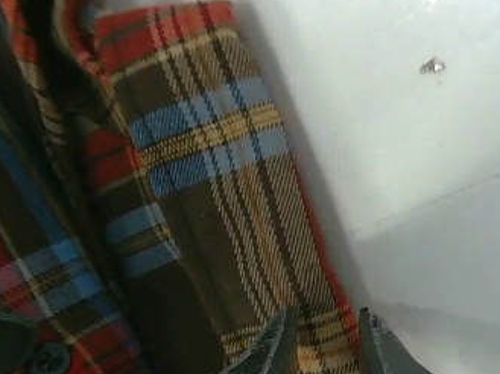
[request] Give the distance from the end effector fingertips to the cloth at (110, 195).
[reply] About 8.4cm.
